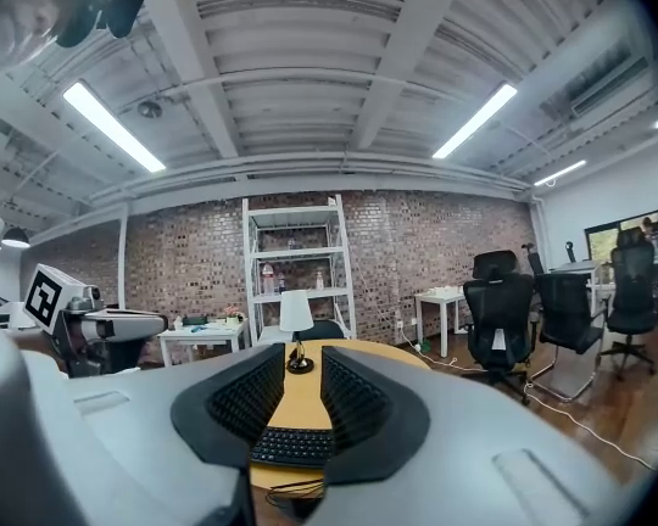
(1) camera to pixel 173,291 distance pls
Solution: Around 1.966 m
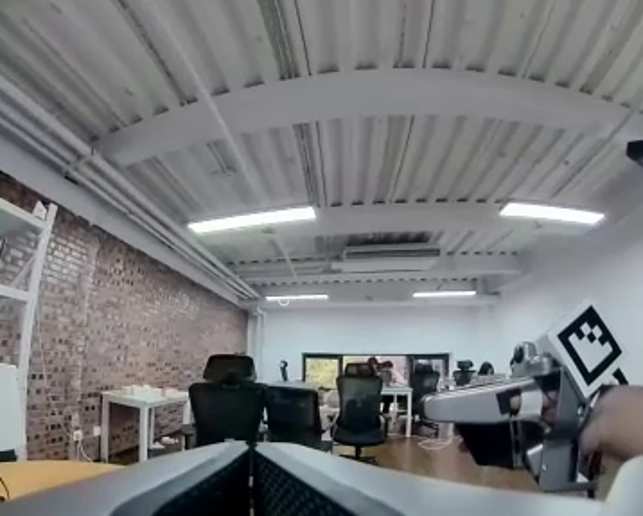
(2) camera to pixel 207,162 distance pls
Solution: Around 2.453 m
